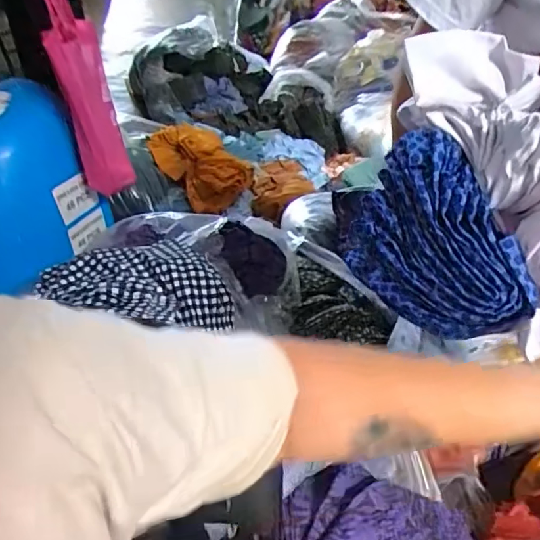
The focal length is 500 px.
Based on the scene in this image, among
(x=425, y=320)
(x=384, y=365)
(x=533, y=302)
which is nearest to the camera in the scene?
(x=384, y=365)

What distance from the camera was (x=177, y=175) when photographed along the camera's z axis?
179.8 cm

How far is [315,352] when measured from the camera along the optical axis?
1.210 feet

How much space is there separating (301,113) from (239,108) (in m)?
0.547

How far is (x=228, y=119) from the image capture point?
8.838 feet

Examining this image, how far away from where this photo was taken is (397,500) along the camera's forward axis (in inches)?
30.13

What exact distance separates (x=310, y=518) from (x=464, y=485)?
49.0cm

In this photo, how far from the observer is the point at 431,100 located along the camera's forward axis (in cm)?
57.3

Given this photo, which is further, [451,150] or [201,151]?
[201,151]

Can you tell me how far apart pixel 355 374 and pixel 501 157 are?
28.6 centimetres

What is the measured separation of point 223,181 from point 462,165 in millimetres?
1276

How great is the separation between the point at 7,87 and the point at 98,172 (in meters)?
0.294

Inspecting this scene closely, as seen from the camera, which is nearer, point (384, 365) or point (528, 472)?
point (384, 365)

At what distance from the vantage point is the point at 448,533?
77.7 centimetres

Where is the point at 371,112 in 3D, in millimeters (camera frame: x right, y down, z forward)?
(463, -719, 2317)

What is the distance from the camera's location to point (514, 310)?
0.492m

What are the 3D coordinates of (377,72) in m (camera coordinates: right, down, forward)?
(0.543, -0.995, 2.571)

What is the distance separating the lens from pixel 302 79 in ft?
9.112

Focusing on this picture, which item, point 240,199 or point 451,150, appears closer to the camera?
point 451,150

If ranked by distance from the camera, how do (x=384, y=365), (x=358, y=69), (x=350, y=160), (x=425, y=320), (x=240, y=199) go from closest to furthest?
(x=384, y=365), (x=425, y=320), (x=240, y=199), (x=350, y=160), (x=358, y=69)

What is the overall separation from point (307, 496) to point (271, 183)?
1.264 meters

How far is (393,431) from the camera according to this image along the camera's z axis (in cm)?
34.3

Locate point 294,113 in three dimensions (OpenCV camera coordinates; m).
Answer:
(0.118, -0.747, 2.431)
